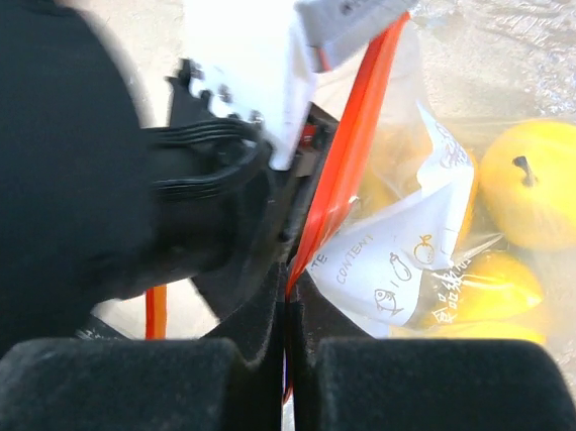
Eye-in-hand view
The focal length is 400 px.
the spot at (445, 40) distance to camera = 280 mm
deeper object, the spot at (311, 66) vs the spot at (499, 15) = The spot at (499, 15)
deeper of the spot at (491, 97) and the spot at (234, 254) = The spot at (491, 97)
